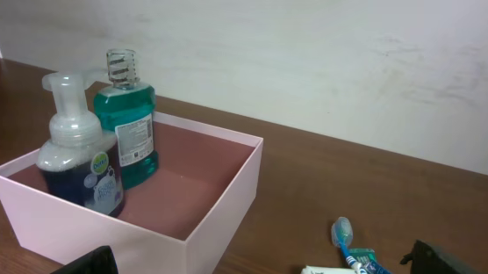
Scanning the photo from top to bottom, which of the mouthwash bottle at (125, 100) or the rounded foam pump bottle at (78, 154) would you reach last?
the rounded foam pump bottle

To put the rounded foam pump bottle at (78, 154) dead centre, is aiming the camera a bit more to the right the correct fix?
no

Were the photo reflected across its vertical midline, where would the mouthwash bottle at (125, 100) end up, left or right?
right

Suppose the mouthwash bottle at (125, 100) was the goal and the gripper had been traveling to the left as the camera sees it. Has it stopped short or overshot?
stopped short

